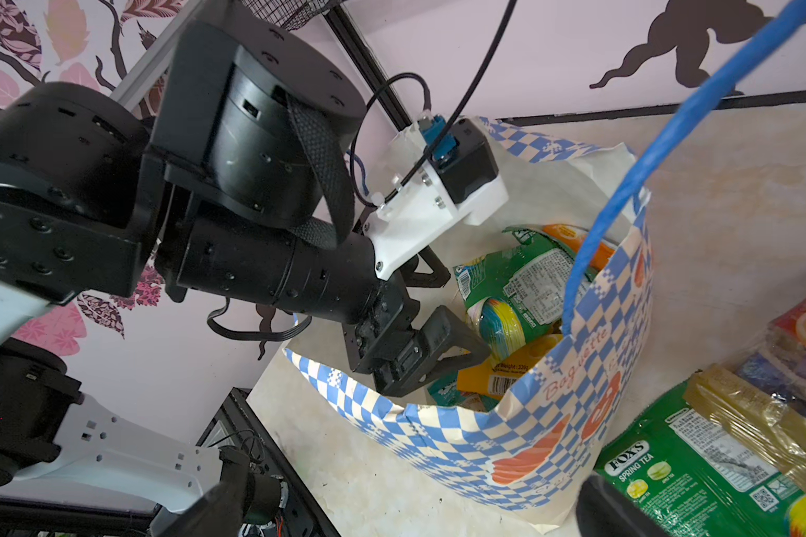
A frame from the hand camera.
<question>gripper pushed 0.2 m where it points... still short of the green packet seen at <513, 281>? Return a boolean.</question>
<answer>true</answer>
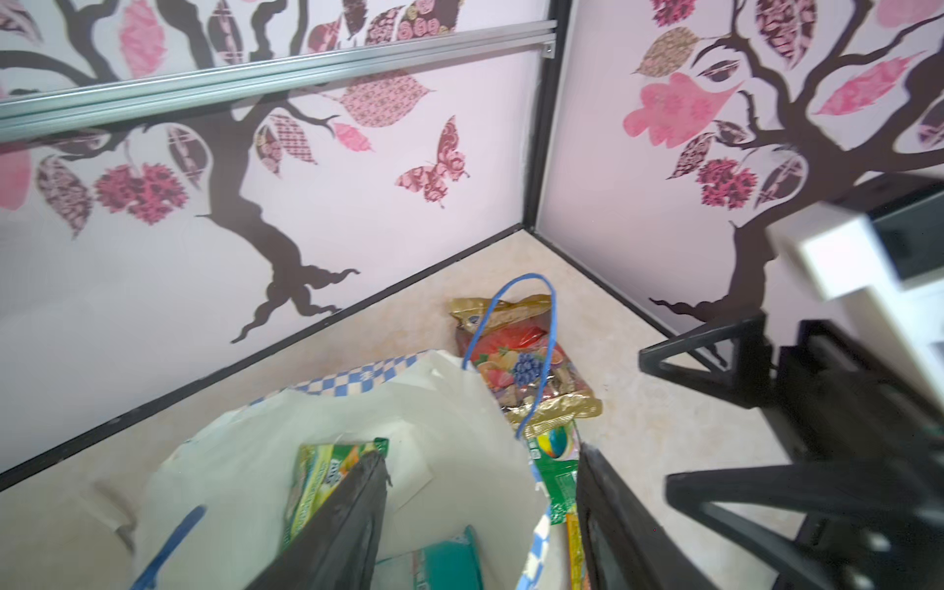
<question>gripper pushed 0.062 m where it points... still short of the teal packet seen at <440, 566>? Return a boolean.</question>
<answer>true</answer>
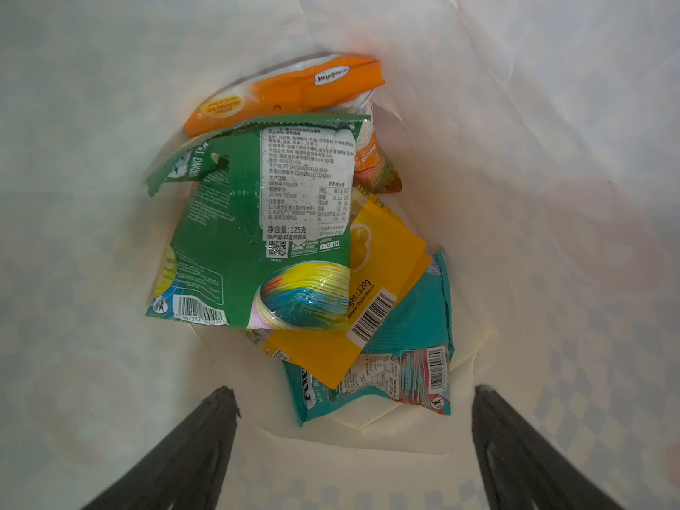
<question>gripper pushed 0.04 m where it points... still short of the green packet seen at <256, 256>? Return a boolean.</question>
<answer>true</answer>
